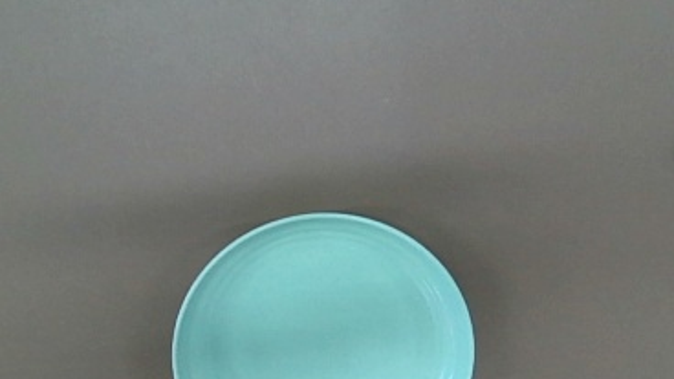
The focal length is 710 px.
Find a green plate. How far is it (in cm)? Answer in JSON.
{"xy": [325, 341], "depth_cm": 48.1}
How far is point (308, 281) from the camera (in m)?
0.47
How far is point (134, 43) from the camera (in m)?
0.43
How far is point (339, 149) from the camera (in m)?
0.45
